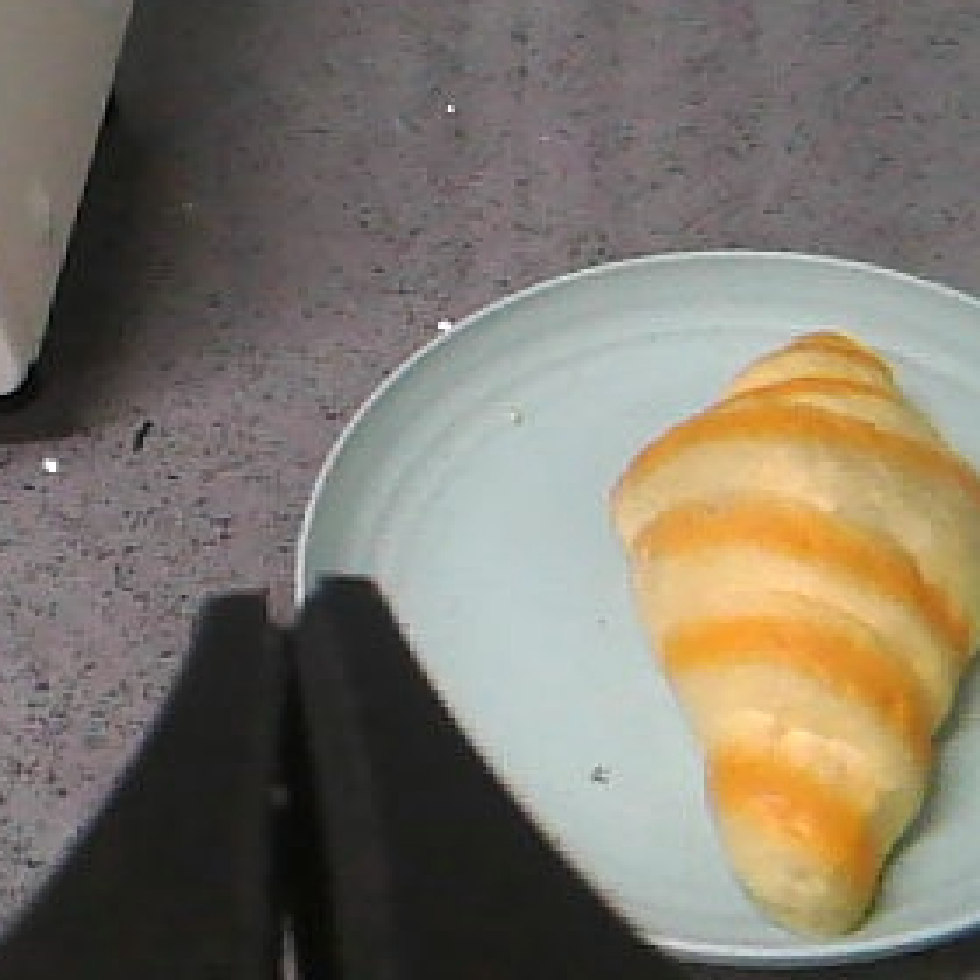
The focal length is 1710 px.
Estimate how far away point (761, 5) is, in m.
0.599
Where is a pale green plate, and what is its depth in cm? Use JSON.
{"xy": [463, 488], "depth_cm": 44.4}
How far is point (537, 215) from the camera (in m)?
0.533
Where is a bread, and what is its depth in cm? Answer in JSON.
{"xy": [820, 558], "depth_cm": 35.8}
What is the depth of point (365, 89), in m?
0.606
